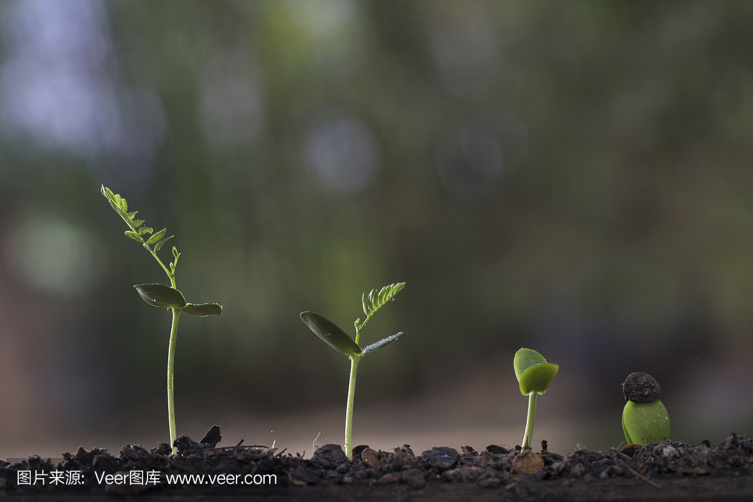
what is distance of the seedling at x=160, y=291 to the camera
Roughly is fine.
152 millimetres.
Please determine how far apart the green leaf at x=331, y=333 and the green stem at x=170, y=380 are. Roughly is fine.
50 millimetres.
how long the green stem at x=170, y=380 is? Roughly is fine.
52 millimetres.
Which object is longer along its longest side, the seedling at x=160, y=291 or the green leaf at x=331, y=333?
The seedling.
